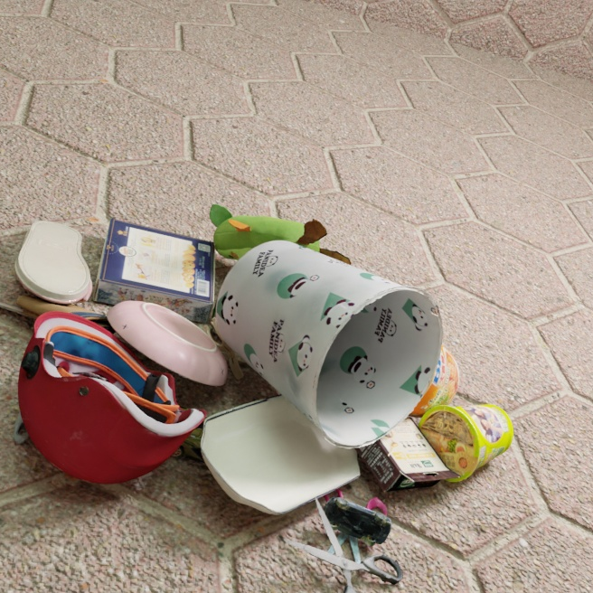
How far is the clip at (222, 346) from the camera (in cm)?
125.4
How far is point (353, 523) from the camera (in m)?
1.045
